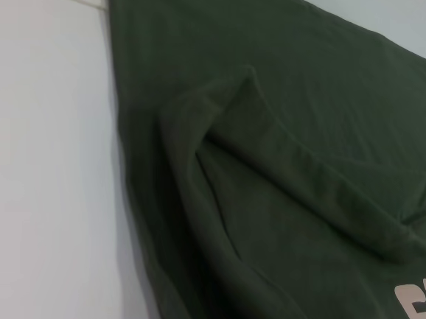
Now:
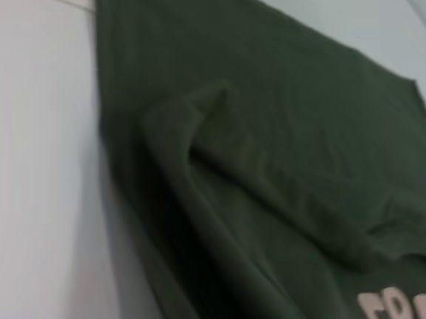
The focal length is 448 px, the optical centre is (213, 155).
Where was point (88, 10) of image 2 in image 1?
[102, 9]
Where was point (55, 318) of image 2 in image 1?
out of view
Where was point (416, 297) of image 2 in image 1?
out of view
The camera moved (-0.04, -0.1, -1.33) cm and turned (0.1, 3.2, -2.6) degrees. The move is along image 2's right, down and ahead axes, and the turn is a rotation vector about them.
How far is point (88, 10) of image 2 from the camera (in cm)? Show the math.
Same point in image 1: (102, 9)
Lens distortion: small
With the camera's turn undone = (102, 9) rotated by (-0.1, -3.2, 2.6) degrees = (82, 2)
Parallax in y = 2 − 10 = -8 px, too small to triangulate
Depth by eye ≈ 30.9 cm
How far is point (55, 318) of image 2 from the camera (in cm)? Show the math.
Same point in image 1: out of view, so can't triangulate
Depth by eye ≈ 18.5 cm
